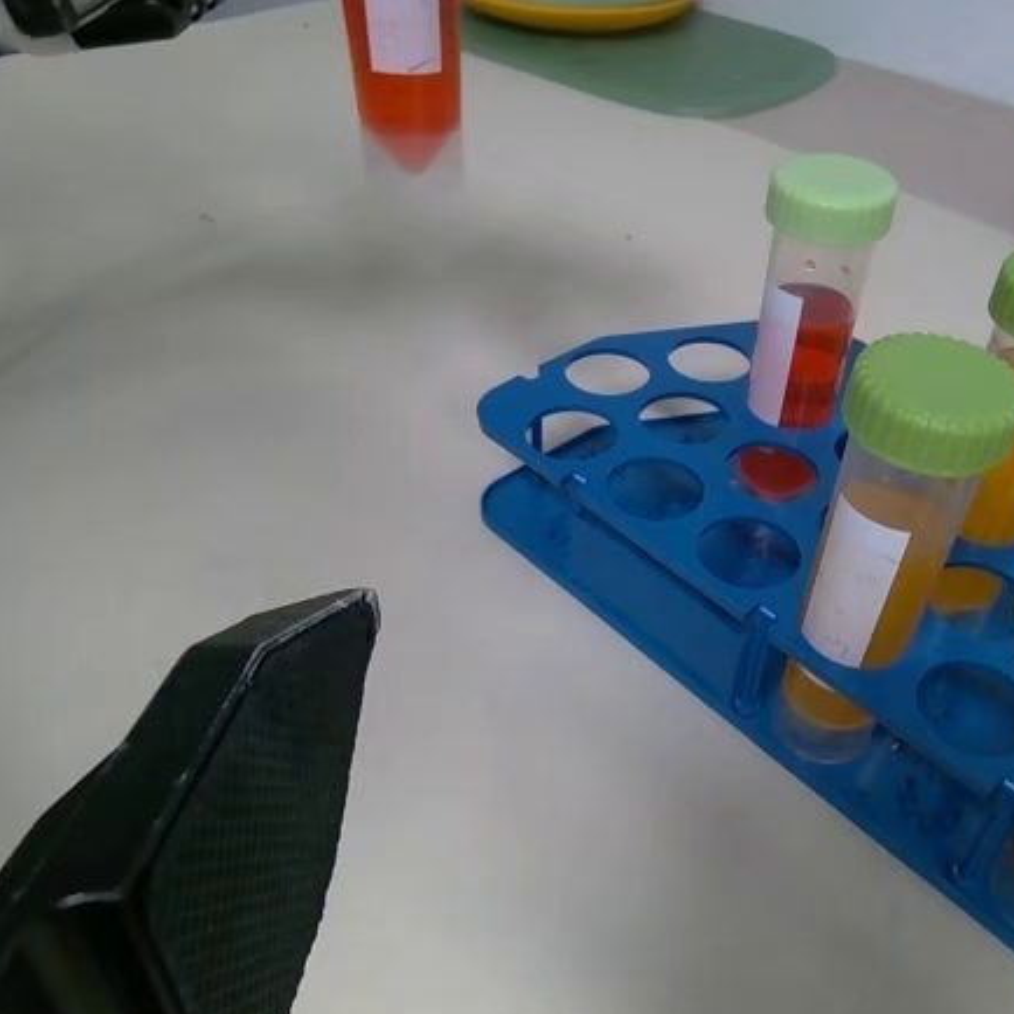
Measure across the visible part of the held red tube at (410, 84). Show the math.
Physical size ≈ 2.8 cm
Opposite edges: (356, 87), (461, 83)
Size in the image = √((461 − 356)² + (87 − 83)²) = 105 px
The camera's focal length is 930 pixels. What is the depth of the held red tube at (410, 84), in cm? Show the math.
Distance = focal length × physical size ÷ size in the image = 930 × 2.8 ÷ 105 = 24.8 cm
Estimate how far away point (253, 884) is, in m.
0.069
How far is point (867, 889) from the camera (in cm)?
23.4
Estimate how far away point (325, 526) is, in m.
0.311
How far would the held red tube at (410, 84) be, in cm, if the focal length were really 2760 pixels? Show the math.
Distance = focal length × physical size ÷ size in the image = 2760 × 2.8 ÷ 105 = 73.6 cm
